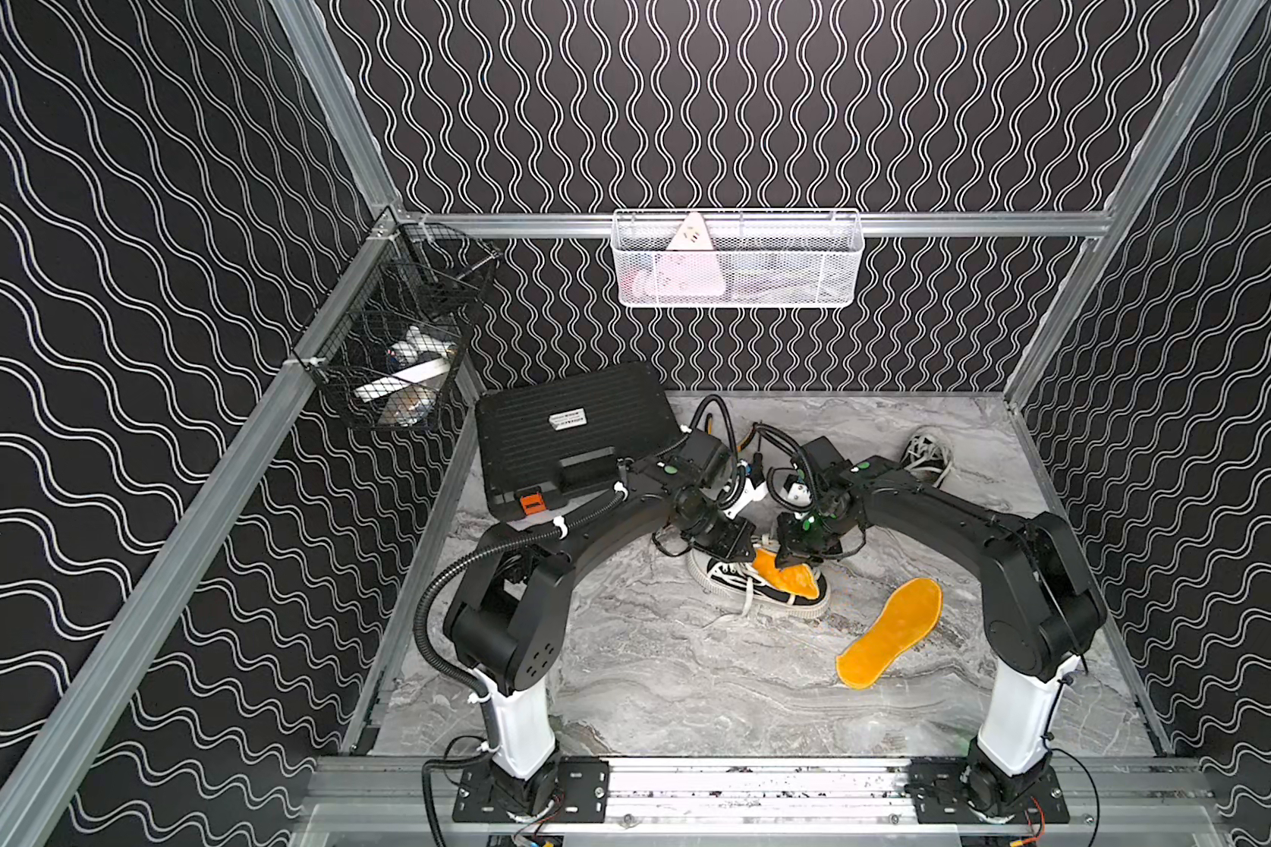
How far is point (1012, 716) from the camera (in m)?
0.600
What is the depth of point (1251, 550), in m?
0.697
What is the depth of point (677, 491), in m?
0.654
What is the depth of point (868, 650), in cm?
87.5
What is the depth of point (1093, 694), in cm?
84.4
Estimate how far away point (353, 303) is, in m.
0.800
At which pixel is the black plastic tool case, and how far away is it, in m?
(539, 444), 1.057 m
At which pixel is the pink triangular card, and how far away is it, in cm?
(677, 275), 89.6 cm
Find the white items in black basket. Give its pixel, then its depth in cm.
(407, 397), 83.9 cm
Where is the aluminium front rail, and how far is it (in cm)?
(363, 798), 76.2 cm
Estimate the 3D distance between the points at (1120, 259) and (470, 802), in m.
1.294
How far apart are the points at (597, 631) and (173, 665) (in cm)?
49.4
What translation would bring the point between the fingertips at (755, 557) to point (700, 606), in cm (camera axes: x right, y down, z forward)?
-8.6, 9.0, 5.3
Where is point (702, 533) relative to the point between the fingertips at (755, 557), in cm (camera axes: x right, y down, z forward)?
-7.9, -5.2, -10.2
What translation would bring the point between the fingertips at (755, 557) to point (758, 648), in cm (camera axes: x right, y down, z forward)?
0.5, 14.4, 0.9
